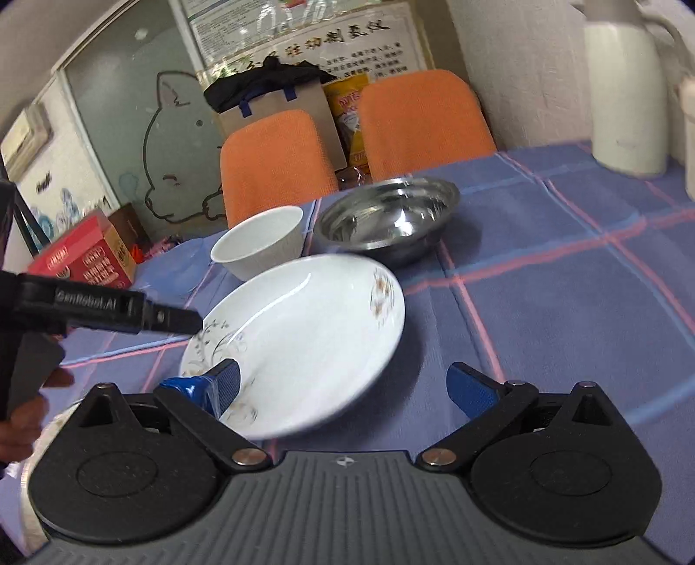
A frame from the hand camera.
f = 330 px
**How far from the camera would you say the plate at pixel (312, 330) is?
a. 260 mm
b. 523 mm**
a

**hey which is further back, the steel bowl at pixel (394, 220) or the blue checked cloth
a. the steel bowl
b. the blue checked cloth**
a

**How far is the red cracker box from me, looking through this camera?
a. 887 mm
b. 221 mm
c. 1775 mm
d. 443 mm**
d

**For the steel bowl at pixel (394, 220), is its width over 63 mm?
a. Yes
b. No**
a

